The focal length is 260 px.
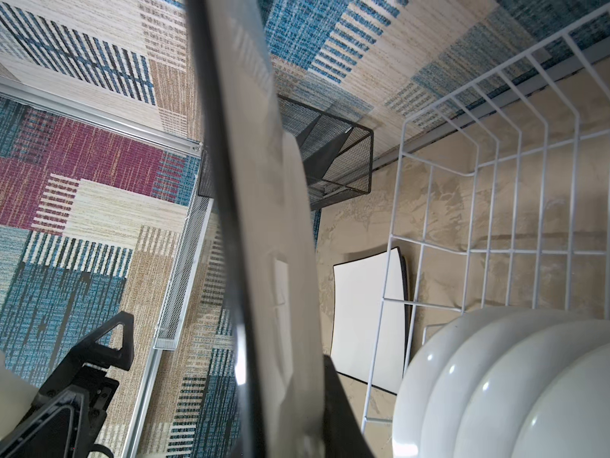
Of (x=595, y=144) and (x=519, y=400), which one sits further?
(x=595, y=144)

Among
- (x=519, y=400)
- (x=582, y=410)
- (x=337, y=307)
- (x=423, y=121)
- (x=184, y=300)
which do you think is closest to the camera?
(x=582, y=410)

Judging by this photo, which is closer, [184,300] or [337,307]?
[337,307]

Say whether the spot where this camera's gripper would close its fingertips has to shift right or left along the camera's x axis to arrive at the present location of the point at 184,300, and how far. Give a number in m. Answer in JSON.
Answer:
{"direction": "left", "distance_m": 0.310}

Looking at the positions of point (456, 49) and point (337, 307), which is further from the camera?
point (337, 307)

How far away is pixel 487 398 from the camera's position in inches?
6.37

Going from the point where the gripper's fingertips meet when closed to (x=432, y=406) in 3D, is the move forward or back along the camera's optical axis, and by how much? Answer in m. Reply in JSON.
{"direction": "forward", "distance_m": 0.090}

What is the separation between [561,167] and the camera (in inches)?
11.53

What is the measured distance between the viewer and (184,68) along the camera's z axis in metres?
0.458

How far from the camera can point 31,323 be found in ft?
1.896

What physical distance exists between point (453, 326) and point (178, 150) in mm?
776

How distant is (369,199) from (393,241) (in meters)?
0.135

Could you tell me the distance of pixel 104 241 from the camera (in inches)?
25.64

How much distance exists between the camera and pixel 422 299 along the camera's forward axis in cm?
42.4

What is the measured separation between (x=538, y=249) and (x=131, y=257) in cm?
81.6

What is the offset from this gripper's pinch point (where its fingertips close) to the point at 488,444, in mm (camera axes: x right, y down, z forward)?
(111, 69, 60)

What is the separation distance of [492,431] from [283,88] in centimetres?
50.6

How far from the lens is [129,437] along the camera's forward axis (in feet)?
2.041

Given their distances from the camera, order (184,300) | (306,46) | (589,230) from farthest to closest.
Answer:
(184,300) > (306,46) > (589,230)

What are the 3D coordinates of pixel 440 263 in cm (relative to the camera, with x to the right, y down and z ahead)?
(21.1, 5.0, 40.8)

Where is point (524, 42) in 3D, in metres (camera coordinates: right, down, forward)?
(0.274, -0.218, 0.324)

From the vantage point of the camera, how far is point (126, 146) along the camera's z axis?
27.25 inches

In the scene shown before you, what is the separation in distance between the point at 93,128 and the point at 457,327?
0.879 m

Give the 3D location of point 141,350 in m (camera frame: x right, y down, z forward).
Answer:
(-0.425, 0.295, 0.662)

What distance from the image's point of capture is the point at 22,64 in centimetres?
50.9

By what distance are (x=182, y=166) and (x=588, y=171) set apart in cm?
81.8

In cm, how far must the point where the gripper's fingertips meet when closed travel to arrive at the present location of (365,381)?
43.6
